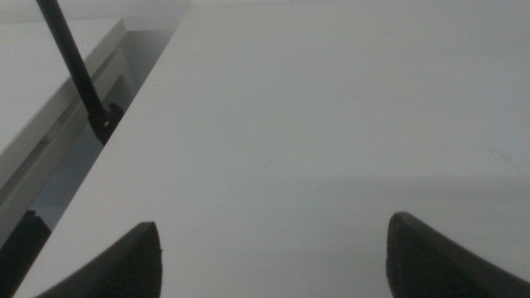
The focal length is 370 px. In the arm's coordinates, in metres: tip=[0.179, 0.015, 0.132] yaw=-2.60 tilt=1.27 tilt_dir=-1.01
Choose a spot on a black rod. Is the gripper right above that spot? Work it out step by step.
Black rod: pixel (74, 62)
Going straight down, the gripper lands: below the image
Error right in the image ~ -0.222 m
Error up in the image ~ 0.323 m
Image right, in the arm's axes = (cos(yaw), sin(yaw)) = (cos(-2.60), sin(-2.60)) = (-0.857, -0.516)
Image up, in the arm's axes = (-sin(yaw), cos(yaw)) = (0.516, -0.857)
Move = error right * image right + error up * image up = -0.222 * (-0.857, -0.516) + 0.323 * (0.516, -0.857) = (0.357, -0.162) m
Goal = tip + move = (0.179, 0.015) + (0.357, -0.162) = (0.536, -0.147) m
Distance to move = sqrt(0.357**2 + (-0.162)**2) = 0.392 m
Lined up (within 0.02 m)? 0.392 >= 0.02, so no
